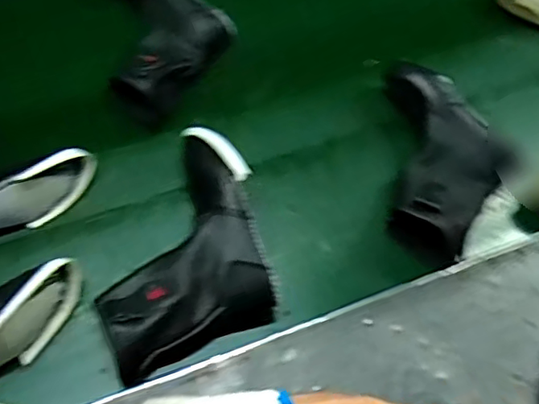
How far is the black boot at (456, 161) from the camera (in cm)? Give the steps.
Endpoints: (416, 63), (458, 260)
Actual size ~ 31.8 cm
Size in the image = sqrt((458 - 416)**2 + (260 - 63)**2) = 201 px
Focal length ~ 600 px
Depth = focal length * actual size / size in the image = 600 * 31.8 / 201 = 94.9 cm
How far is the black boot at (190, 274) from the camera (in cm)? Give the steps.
Endpoints: (185, 129), (184, 358)
Actual size ~ 32.0 cm
Size in the image = sqrt((185 - 184)**2 + (358 - 129)**2) = 229 px
Depth = focal length * actual size / size in the image = 600 * 32.0 / 229 = 83.8 cm
